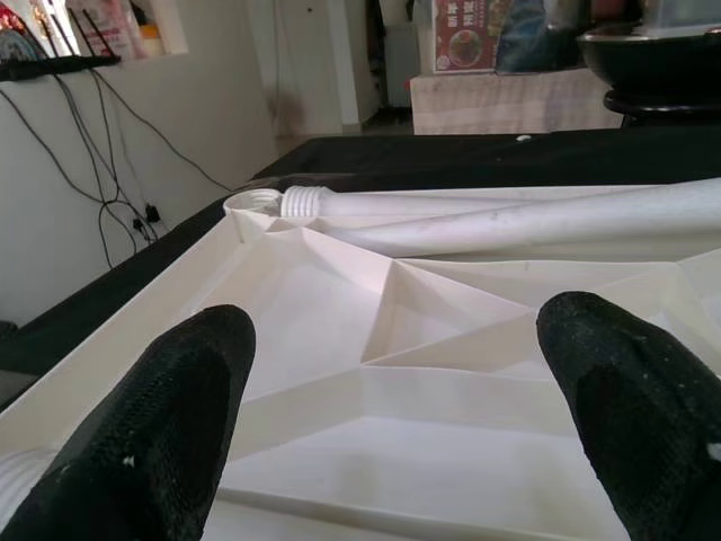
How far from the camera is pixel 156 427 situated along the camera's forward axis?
2.47 inches

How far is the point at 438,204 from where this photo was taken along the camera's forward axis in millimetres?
365

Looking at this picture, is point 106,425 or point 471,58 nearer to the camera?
point 106,425

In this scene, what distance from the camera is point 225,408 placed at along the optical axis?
83 millimetres

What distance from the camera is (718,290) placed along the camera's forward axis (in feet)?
0.810

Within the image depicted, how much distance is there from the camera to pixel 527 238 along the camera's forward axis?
0.303m

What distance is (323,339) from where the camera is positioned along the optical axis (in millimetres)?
269

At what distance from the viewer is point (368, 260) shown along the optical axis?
1.003 ft

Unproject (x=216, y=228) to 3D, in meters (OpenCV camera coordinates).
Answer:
(-0.121, -0.031, 0.384)

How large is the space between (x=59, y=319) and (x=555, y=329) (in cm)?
36.9

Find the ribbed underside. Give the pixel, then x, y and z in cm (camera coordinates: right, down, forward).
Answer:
[393, 326], at (1.9, 3.5, 26.6)

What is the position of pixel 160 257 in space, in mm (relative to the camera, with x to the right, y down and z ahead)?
(-183, -7, 416)

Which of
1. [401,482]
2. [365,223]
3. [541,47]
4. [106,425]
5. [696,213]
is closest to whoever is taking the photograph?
[106,425]

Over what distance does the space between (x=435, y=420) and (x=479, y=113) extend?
1.123 metres

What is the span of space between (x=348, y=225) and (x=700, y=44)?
76.2cm

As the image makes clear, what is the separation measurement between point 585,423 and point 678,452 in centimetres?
2.3

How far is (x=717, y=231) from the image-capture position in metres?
0.280

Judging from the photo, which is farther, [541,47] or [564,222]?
[541,47]
